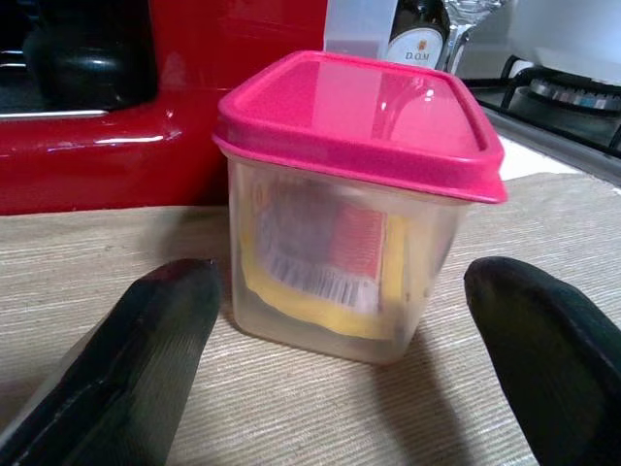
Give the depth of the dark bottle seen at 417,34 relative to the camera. ~30.6 cm.
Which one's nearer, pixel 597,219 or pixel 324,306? Pixel 324,306.
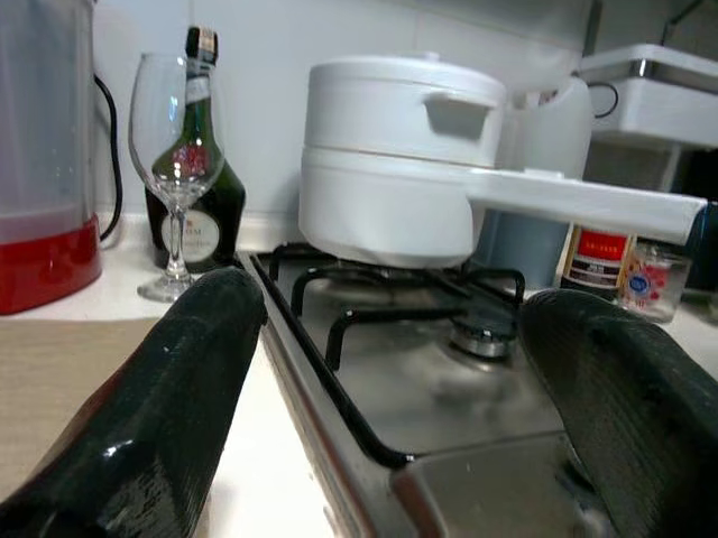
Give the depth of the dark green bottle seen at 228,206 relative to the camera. ~47.7 cm.
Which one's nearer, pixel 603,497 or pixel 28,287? Pixel 603,497.
